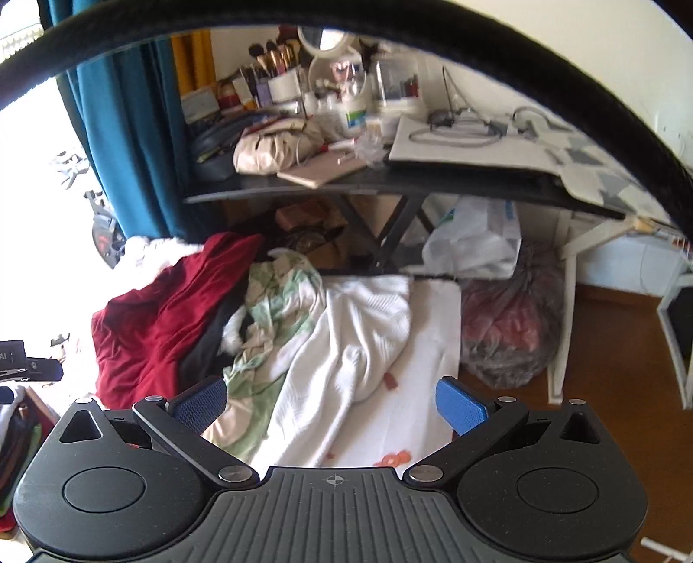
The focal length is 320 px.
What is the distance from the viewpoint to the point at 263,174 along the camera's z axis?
29.17 inches

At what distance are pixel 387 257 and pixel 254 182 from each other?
37.9 centimetres

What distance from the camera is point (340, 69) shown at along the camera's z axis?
0.832m

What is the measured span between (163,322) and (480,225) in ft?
2.750

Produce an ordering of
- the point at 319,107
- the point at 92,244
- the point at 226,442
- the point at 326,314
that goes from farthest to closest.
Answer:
the point at 92,244 → the point at 319,107 → the point at 326,314 → the point at 226,442

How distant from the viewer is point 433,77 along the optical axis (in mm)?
796

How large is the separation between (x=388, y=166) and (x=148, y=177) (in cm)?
61.7

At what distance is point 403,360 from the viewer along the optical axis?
1.780 ft

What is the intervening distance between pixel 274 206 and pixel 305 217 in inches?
5.87

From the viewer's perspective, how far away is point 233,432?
465 millimetres

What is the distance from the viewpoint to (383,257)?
78.7cm

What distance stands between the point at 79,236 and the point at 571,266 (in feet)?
8.589

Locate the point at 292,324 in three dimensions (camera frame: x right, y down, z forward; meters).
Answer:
(-0.070, 0.041, 0.608)

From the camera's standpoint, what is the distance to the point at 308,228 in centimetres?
108.1

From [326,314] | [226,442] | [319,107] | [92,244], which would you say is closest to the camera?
[226,442]

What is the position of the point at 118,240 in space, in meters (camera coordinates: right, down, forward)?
(-1.145, -0.336, 1.461)

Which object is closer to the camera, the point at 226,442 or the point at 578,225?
the point at 226,442

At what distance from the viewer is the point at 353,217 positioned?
76.1 centimetres

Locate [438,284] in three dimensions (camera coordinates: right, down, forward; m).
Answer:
(0.228, -0.037, 0.658)

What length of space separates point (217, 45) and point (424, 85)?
2.448 ft

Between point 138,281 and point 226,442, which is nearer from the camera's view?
point 226,442

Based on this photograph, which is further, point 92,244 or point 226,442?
point 92,244

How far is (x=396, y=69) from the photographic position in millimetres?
735
